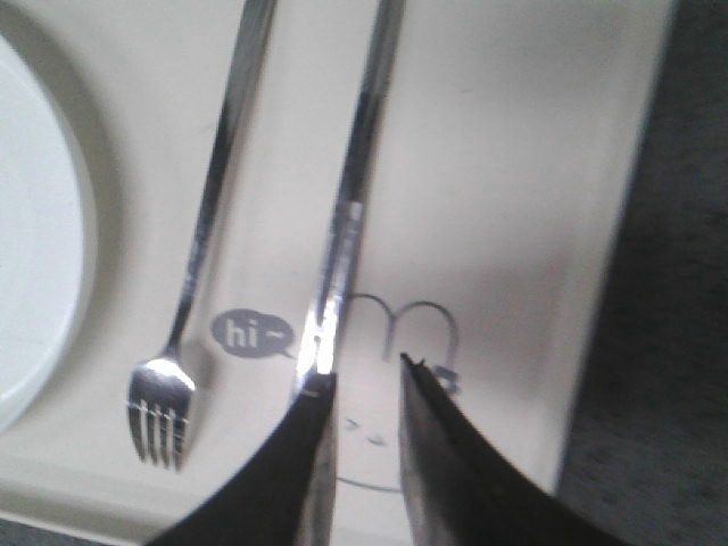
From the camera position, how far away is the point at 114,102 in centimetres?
20.2

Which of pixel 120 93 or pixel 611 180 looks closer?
pixel 611 180

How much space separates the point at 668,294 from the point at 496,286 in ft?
0.175

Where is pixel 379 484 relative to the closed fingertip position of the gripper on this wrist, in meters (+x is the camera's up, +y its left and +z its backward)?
(-0.048, -0.004, -0.085)

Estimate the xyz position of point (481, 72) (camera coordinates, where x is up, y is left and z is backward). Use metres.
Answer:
(0.060, -0.039, -0.181)

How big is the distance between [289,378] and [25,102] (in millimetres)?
133

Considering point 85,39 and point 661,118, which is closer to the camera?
point 661,118

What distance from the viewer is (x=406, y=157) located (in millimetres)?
188

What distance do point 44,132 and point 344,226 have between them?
10.8 centimetres

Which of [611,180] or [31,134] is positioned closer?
[611,180]

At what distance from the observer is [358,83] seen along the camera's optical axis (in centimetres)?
18.8

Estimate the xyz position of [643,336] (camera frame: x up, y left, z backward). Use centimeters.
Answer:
(-2.5, -9.2, -18.3)

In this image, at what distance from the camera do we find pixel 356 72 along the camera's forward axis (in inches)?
7.40

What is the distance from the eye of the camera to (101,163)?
205 millimetres

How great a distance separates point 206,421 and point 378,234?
0.095 m

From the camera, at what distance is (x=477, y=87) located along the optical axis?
0.596ft

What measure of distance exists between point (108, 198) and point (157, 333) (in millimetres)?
53

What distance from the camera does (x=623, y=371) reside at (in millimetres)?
185

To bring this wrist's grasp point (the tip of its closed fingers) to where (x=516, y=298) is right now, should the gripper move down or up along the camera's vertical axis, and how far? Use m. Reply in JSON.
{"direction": "up", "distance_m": 0.019}

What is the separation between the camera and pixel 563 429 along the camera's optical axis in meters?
0.187

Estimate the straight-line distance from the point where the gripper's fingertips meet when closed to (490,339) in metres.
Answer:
0.084

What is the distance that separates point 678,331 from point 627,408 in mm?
30

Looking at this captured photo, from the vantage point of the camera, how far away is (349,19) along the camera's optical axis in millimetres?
186

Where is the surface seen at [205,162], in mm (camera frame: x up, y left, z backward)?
(35, 55, -200)

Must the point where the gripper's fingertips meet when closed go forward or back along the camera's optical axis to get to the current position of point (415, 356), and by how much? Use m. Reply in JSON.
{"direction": "forward", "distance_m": 0.078}
